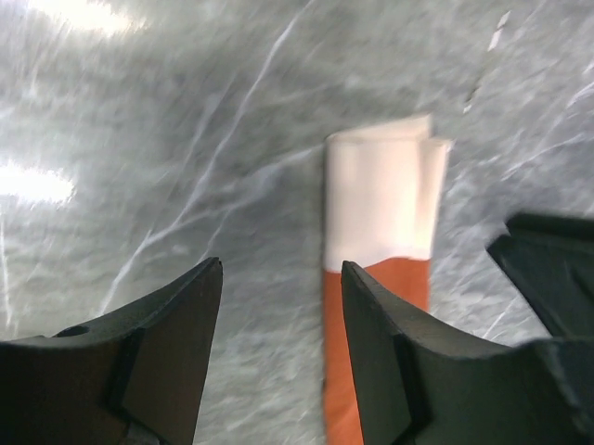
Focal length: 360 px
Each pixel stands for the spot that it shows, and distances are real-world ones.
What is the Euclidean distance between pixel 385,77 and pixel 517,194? 15 cm.
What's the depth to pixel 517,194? 27 cm.
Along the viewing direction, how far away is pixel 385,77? 19 cm.
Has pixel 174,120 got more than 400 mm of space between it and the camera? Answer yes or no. No.
